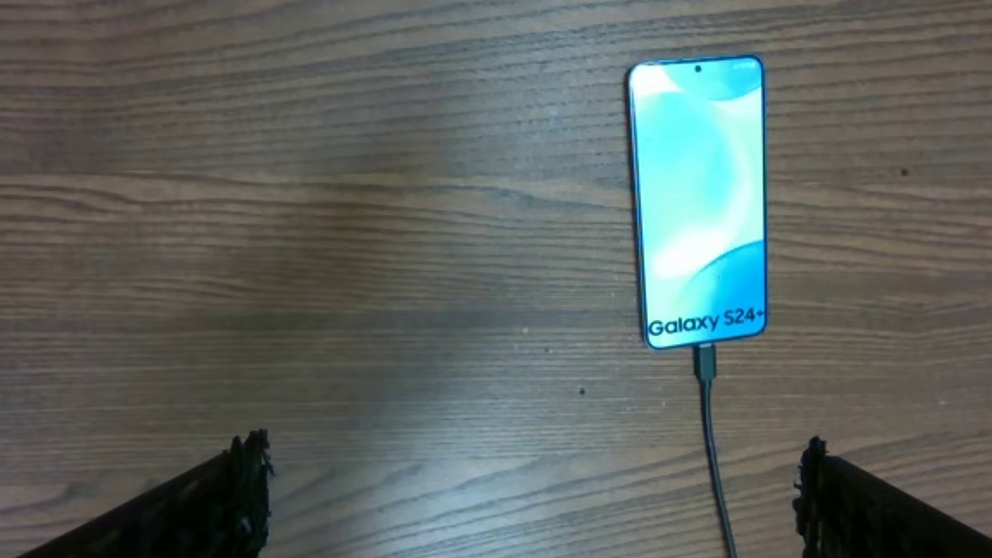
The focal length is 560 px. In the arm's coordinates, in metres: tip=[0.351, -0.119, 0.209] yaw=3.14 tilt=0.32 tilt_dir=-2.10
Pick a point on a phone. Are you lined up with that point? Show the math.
Phone: at (696, 97)
Spot straight below the gripper: (471, 272)
Error right in the picture ≈ 0.119 m
Error up in the picture ≈ 0.094 m
Picture right, in the arm's axes = (cos(yaw), sin(yaw)) = (cos(3.14), sin(3.14)) = (-1.000, 0.002)
Picture up, in the arm's axes = (-sin(yaw), cos(yaw)) = (-0.002, -1.000)
Move = error right · picture right + error up · picture up = 0.119 · (-1.000, 0.002) + 0.094 · (-0.002, -1.000) = (-0.119, -0.094) m
New position = tip + move = (0.351, -0.119) + (-0.119, -0.094) = (0.232, -0.213) m
Distance to move = √((-0.119)² + (-0.094)²) = 0.152 m
Lined up (within 0.02 m)? 0.152 ≥ 0.02, so no
